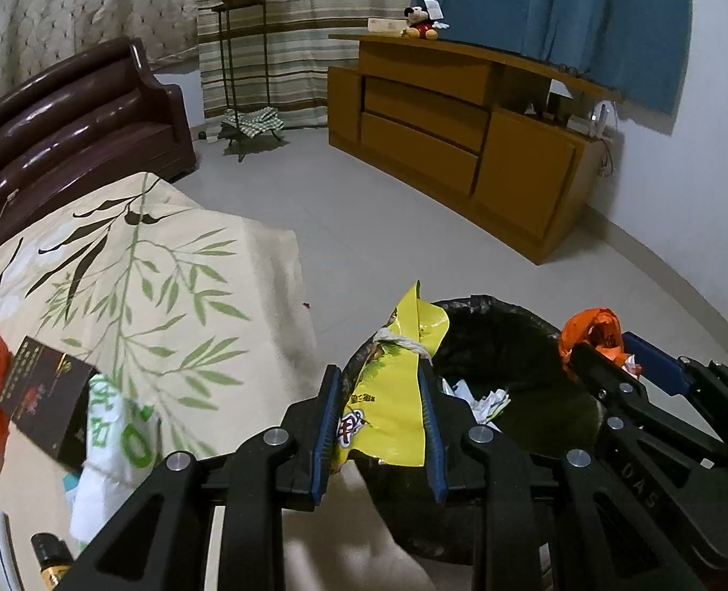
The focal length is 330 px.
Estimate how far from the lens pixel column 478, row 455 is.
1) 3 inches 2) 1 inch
1
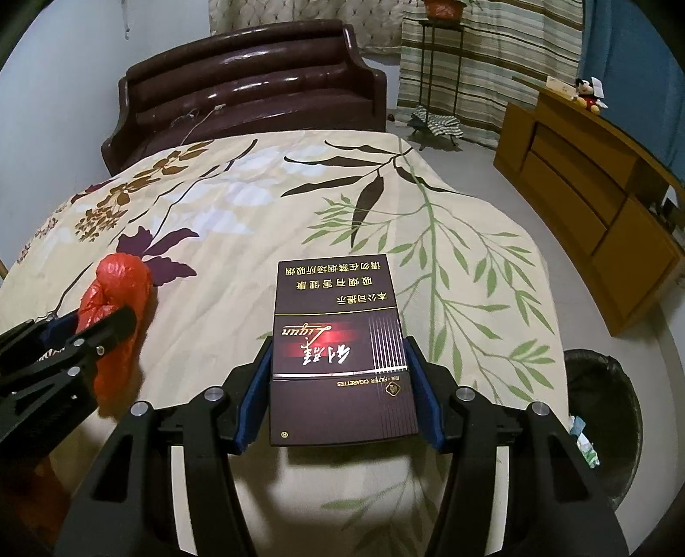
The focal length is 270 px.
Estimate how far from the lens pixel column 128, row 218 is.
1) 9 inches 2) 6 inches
1
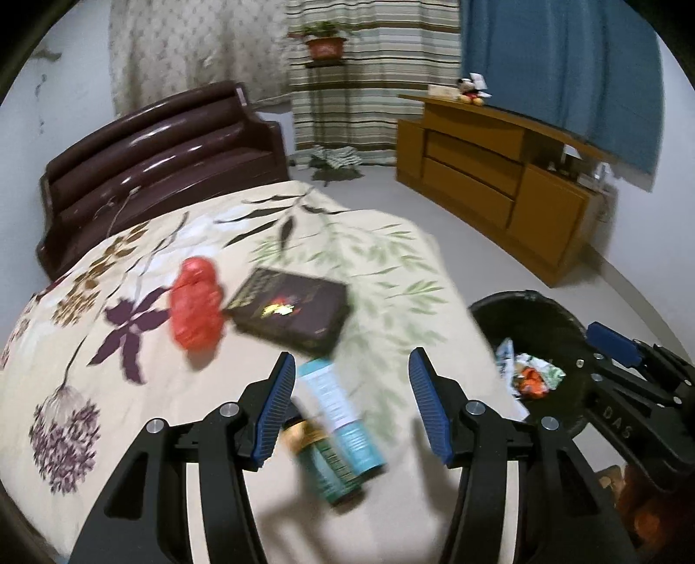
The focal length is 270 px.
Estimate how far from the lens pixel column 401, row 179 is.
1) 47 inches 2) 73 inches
2
